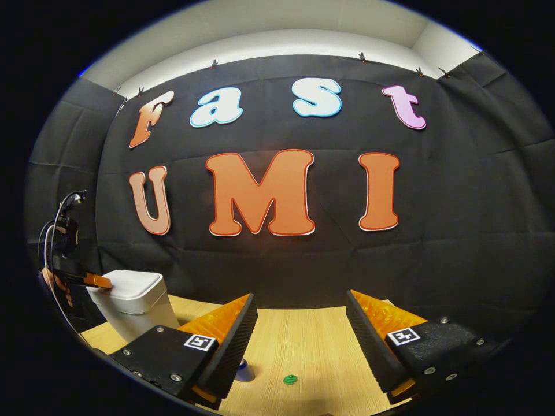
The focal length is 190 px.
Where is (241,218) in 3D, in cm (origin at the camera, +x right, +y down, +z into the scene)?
(-11.7, 3.6, 58.6)

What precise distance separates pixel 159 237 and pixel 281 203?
0.516 metres

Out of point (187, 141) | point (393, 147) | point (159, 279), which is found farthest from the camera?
point (187, 141)

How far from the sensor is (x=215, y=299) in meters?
0.658

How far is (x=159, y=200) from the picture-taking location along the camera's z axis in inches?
24.02

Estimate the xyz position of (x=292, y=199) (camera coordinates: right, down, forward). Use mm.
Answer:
(47, -29, 562)

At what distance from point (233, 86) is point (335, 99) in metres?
0.430

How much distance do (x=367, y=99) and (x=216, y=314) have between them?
824mm

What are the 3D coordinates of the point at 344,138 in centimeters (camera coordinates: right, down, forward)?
(21.9, -26.3, 54.6)

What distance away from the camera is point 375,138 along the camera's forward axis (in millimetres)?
537

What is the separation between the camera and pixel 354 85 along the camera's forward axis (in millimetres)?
558

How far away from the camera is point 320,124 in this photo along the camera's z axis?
557mm

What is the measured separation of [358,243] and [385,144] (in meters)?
0.408

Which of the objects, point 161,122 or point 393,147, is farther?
point 161,122

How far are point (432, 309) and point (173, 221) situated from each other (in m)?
1.247

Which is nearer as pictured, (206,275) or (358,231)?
(358,231)

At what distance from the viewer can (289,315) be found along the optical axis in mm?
598

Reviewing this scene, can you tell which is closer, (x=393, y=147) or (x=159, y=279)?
(x=159, y=279)

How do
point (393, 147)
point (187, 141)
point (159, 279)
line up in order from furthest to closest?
point (187, 141) > point (393, 147) > point (159, 279)

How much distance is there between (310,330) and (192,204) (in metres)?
0.648

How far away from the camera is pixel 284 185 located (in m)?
0.562

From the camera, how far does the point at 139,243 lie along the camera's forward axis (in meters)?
0.614

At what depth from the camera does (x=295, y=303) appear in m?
0.624
